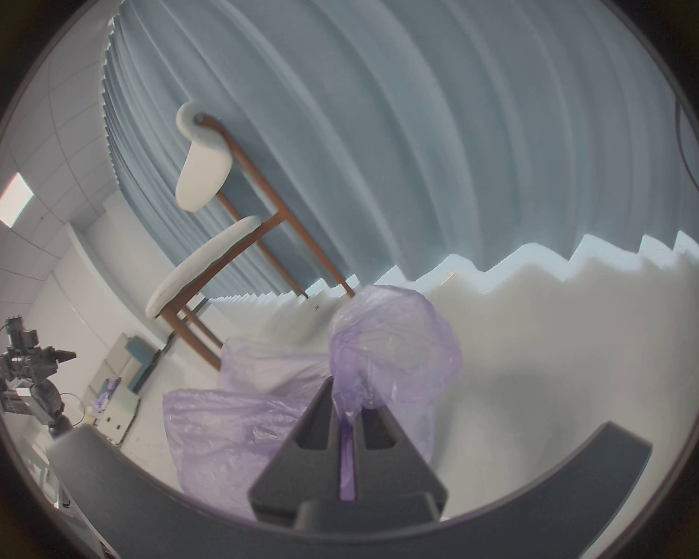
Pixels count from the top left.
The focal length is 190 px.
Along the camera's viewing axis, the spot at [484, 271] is 432 mm out.
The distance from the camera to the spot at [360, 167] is 383 mm.
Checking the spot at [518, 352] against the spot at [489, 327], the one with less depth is the spot at [518, 352].
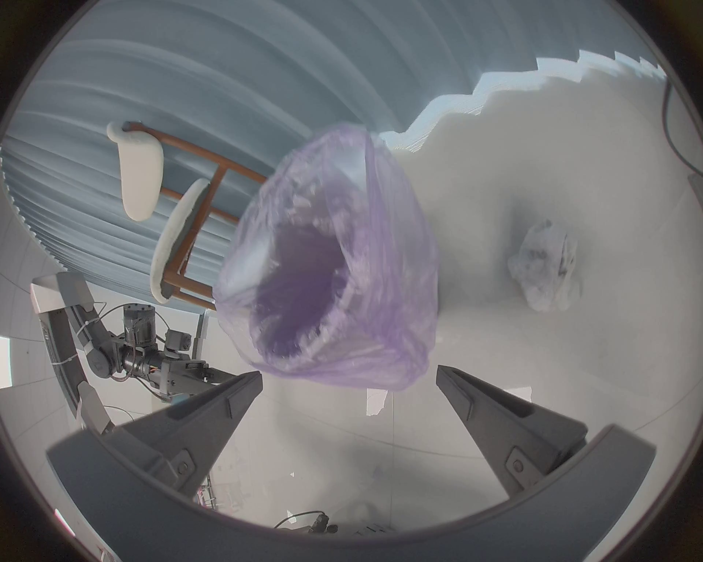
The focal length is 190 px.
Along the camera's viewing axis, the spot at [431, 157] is 404 mm out.
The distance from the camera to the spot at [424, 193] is 401 mm.
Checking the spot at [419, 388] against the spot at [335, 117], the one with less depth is the spot at [419, 388].
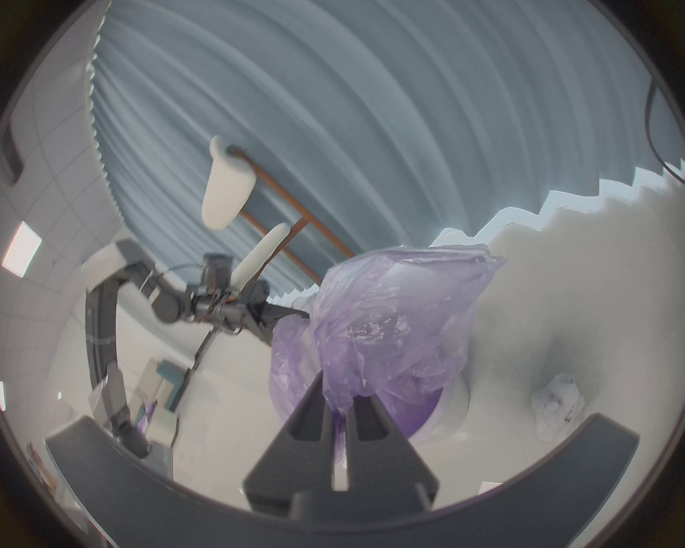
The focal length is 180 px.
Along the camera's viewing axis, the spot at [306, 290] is 1161 mm out.
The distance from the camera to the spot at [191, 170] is 663 mm.
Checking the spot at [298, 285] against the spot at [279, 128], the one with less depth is the spot at [279, 128].
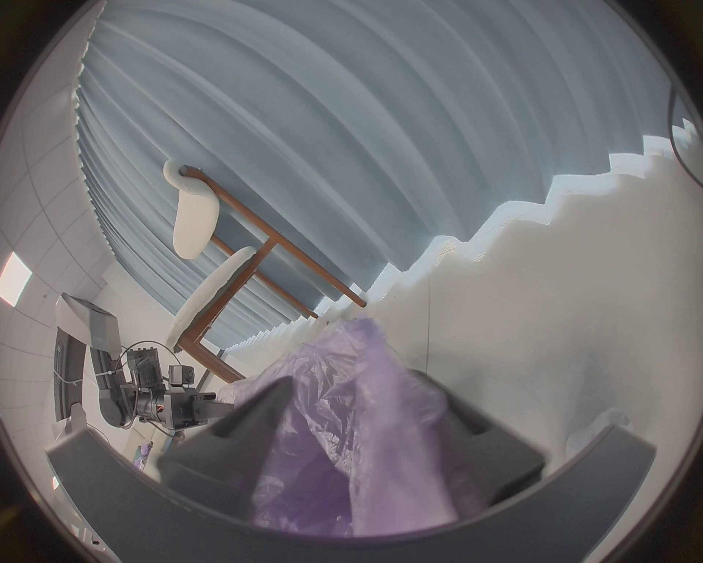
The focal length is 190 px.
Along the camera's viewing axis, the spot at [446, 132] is 329 mm out.
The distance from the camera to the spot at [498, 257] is 373 mm.
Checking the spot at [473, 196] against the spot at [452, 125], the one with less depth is the spot at [452, 125].
